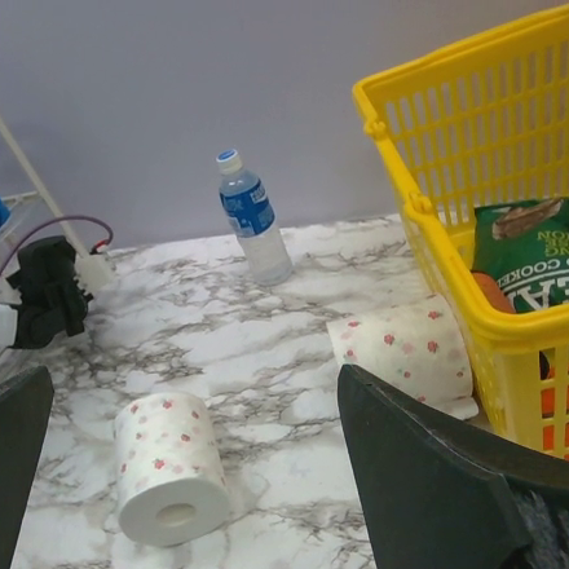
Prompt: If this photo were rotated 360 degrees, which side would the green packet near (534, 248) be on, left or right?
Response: right

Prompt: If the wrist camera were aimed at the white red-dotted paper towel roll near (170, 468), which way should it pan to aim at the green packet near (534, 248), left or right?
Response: right

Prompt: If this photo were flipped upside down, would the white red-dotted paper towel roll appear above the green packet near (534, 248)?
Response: yes

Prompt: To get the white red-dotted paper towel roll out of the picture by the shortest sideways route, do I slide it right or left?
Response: left

